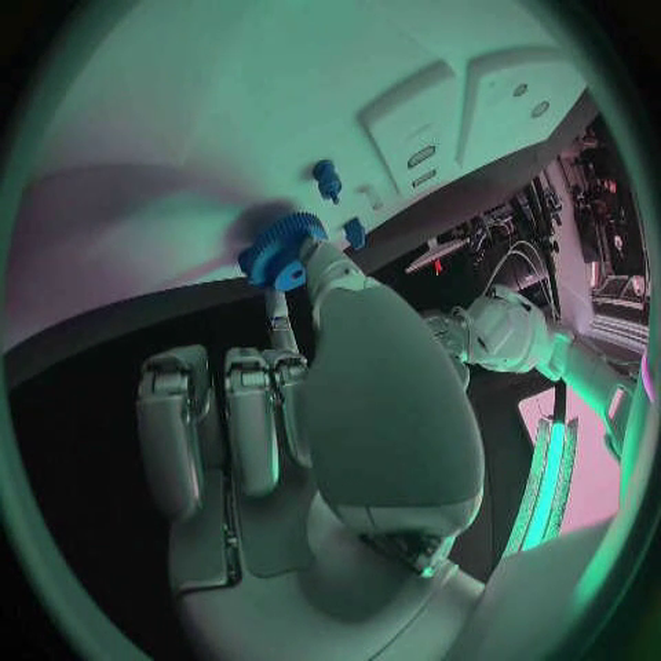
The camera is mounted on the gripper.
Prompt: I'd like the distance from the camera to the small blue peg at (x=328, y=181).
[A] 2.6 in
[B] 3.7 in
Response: B

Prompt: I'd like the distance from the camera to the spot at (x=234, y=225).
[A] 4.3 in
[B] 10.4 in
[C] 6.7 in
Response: A

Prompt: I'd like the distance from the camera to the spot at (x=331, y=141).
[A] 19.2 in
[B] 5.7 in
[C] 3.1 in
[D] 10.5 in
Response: C

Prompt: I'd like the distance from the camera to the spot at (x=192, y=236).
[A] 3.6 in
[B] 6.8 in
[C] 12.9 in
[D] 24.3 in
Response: A

